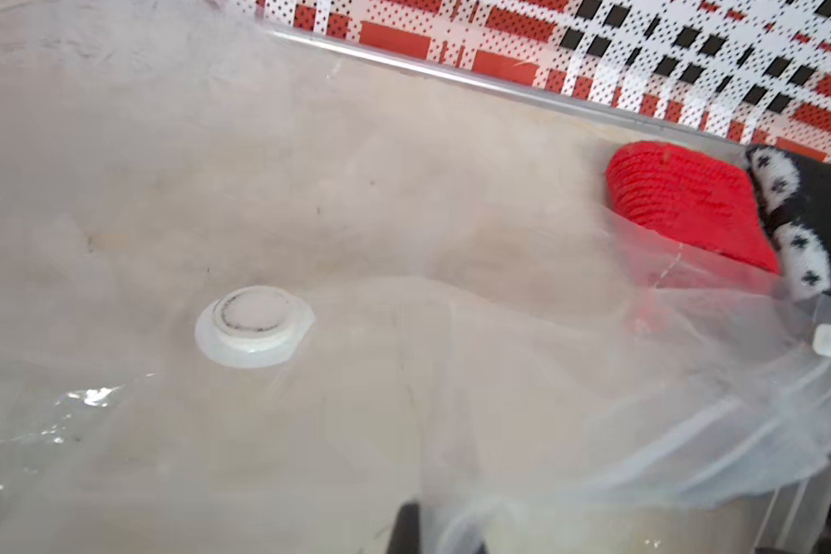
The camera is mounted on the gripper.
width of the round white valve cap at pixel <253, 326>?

That'd be about 6 cm.

